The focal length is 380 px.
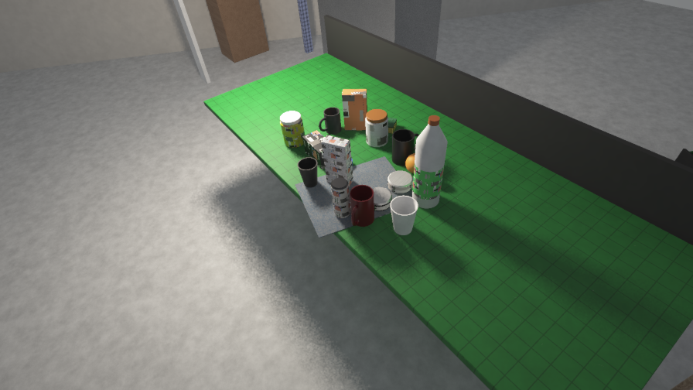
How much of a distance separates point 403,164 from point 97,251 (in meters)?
1.785

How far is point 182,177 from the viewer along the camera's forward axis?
8.202 feet

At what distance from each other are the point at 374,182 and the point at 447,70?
56.0cm

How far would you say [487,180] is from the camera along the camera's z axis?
4.258ft

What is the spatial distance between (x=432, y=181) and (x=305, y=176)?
1.383 ft

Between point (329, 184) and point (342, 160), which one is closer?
point (342, 160)

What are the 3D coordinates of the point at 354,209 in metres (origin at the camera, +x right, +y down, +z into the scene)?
(0.024, 0.042, 1.110)

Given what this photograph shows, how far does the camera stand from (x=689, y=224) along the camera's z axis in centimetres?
105.5

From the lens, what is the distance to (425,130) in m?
1.059

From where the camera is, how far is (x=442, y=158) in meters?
1.092

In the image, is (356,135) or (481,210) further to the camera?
(356,135)

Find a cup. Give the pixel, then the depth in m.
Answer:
(403, 207), 1.156 m

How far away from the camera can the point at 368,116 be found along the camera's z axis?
1404mm

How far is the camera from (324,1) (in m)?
2.633

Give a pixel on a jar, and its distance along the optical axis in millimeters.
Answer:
(377,128), 1401 millimeters

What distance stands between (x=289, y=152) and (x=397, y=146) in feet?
1.420

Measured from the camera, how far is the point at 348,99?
1.464m

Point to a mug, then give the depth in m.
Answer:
[331, 121], 1.508 m

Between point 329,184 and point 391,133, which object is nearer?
point 329,184

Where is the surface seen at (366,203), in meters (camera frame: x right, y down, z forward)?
(0.058, 0.026, 1.117)
